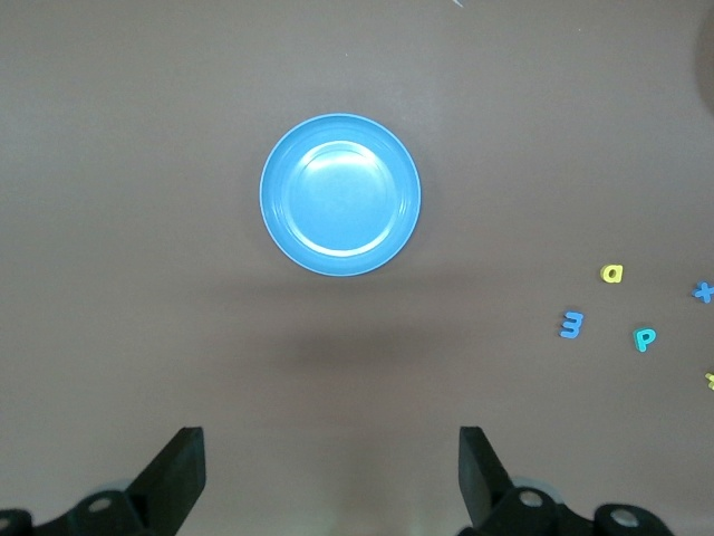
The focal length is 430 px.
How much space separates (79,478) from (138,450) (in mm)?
101

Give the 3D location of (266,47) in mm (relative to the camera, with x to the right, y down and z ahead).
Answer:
(-114, -271, 517)

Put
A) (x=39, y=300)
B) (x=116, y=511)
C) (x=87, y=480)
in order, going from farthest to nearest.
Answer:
1. (x=87, y=480)
2. (x=39, y=300)
3. (x=116, y=511)

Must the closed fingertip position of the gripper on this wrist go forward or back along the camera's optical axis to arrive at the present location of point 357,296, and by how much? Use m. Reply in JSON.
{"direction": "forward", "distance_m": 0.416}

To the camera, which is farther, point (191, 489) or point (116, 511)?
point (191, 489)

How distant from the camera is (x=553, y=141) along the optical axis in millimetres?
542

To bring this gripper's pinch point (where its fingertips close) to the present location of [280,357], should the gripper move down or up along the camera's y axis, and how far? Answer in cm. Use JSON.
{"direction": "down", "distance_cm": 5.4}

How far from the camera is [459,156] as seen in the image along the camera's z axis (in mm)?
545

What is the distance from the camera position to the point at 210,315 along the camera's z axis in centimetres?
58.2

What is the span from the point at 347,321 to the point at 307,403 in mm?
134

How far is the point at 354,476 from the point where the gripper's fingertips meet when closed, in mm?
524

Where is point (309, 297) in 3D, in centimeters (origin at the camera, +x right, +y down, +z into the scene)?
(-6.8, 3.3, 57.9)

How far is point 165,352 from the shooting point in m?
0.59

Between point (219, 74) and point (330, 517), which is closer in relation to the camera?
point (219, 74)

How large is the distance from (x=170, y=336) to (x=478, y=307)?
1.379 ft

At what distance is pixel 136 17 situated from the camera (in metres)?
0.51

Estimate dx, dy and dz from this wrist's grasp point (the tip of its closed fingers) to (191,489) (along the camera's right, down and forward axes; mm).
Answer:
(-44, 8, -26)

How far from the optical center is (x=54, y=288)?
0.57 metres

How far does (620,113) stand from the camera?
53.5 cm

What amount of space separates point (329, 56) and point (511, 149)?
0.25 meters

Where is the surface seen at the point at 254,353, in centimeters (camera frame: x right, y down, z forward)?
(-14.5, 11.0, 59.3)

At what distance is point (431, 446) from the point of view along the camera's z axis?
2.047ft

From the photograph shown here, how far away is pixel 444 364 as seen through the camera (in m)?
0.60

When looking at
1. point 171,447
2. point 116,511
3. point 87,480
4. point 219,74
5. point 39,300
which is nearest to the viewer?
point 116,511

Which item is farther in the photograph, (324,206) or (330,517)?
(330,517)

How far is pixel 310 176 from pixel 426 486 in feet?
1.56

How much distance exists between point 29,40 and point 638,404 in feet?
3.04
